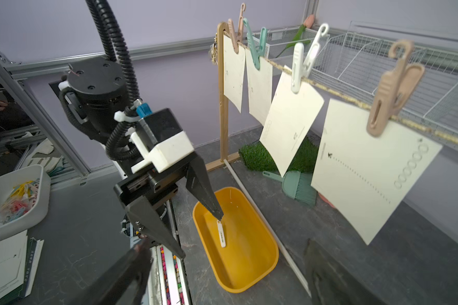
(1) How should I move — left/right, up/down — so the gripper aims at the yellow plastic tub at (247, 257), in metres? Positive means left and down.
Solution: [-0.056, +0.362]
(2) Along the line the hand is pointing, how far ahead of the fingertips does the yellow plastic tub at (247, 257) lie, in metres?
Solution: 0.237
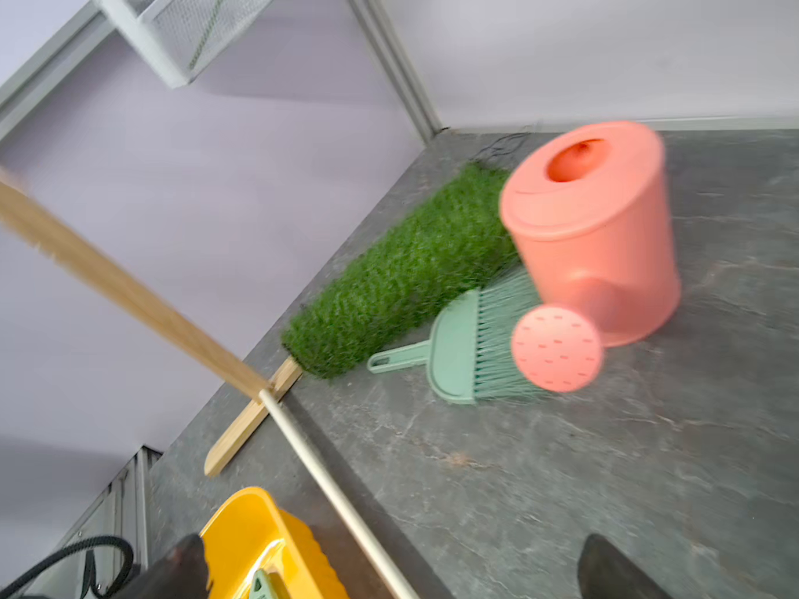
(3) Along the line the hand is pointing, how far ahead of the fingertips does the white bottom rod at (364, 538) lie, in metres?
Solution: 0.142
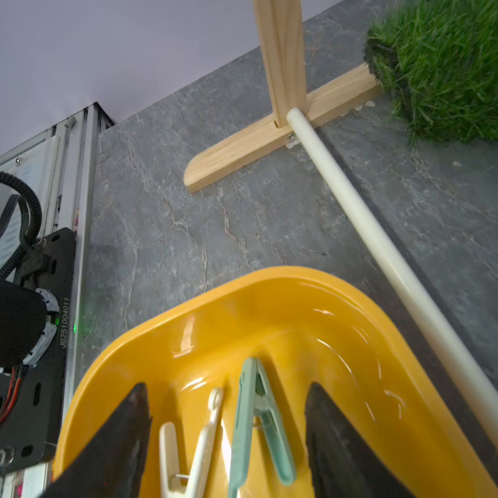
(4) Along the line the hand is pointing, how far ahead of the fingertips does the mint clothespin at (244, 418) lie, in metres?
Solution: 0.028
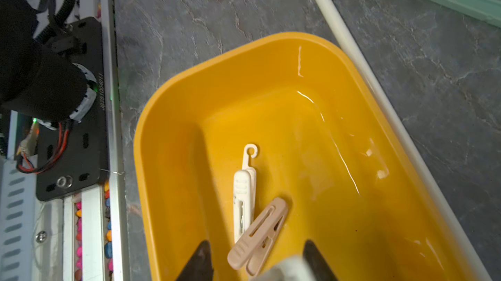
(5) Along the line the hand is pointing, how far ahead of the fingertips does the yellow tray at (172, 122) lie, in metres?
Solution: 0.110
